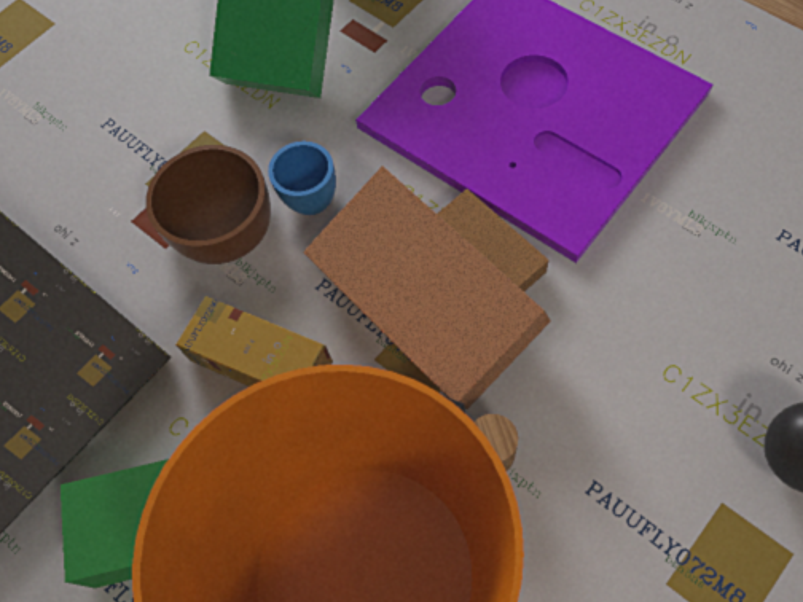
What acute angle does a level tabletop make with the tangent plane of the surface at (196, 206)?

Approx. 0 degrees.

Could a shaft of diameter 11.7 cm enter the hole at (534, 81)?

No.

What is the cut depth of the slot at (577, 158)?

Approx. 0.4 cm.

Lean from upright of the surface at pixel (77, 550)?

Approx. 90 degrees.

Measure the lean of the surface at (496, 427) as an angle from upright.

Approx. 90 degrees.

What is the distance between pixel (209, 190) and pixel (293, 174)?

Approx. 6.7 cm.

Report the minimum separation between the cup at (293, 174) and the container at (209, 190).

Approx. 0.4 cm.

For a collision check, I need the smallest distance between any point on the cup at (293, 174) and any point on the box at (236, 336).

Approx. 8.9 cm.

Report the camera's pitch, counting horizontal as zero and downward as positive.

Approx. 63 degrees.

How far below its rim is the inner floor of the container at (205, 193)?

Approx. 3.0 cm.

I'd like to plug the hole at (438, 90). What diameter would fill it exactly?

Approx. 2.9 cm.

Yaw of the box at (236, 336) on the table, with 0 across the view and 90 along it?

Approx. 25 degrees.

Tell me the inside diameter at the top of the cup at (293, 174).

Approx. 4.0 cm.

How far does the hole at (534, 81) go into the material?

Approx. 0.7 cm.

